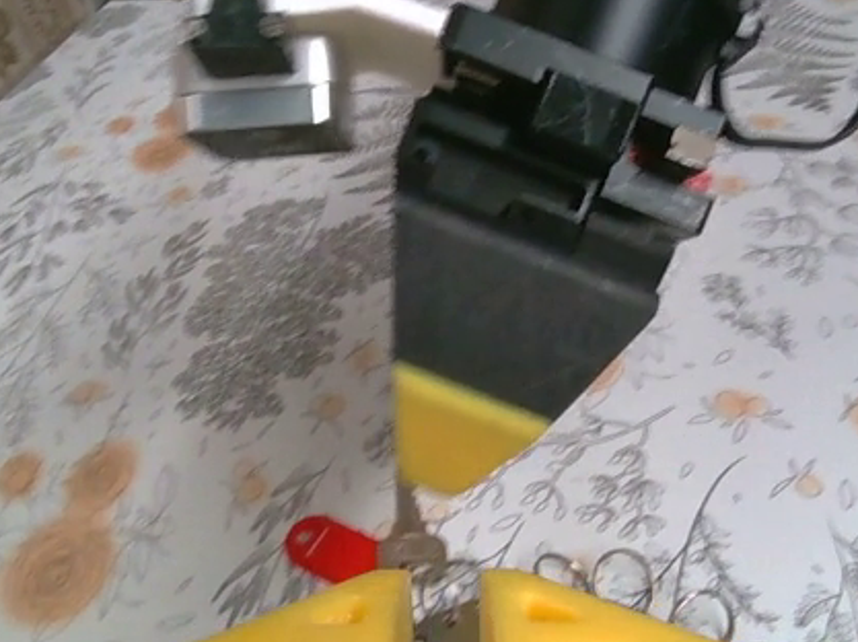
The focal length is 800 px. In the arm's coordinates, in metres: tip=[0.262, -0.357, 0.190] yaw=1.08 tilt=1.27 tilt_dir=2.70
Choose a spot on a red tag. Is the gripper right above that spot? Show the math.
Red tag: at (330, 548)
Where the gripper would land: below the image
Gap right in the image ≈ -0.067 m
Gap up in the image ≈ 0.109 m
Image right, in the arm's axes = (cos(yaw), sin(yaw)) = (cos(1.08), sin(1.08)) = (0.471, 0.882)
Image up, in the arm's axes = (-sin(yaw), cos(yaw)) = (-0.882, 0.471)
Move = gap right × image right + gap up × image up = -0.067 × (0.471, 0.882) + 0.109 × (-0.882, 0.471) = (-0.128, -0.008) m
Goal = tip + move = (0.262, -0.357) + (-0.128, -0.008) = (0.134, -0.365) m
Length of the move = √((-0.128)² + (-0.008)²) = 0.128 m
Lined up (within 0.02 m)? 0.128 ≥ 0.02, so no
